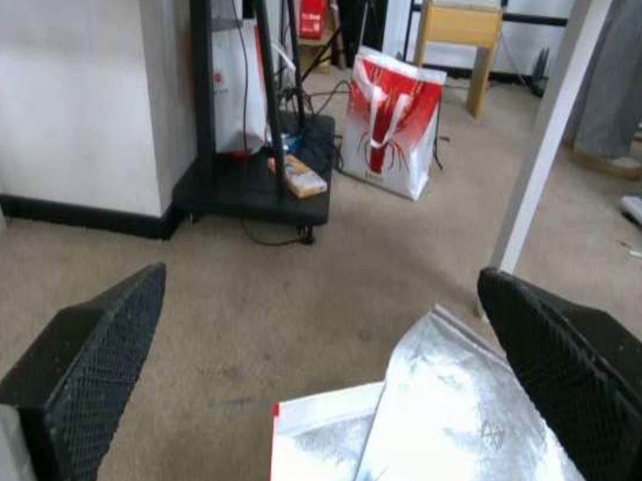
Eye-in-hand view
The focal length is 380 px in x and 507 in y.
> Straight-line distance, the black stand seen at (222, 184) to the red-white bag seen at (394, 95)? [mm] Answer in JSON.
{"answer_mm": 566}
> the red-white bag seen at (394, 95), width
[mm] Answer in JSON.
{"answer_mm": 290}
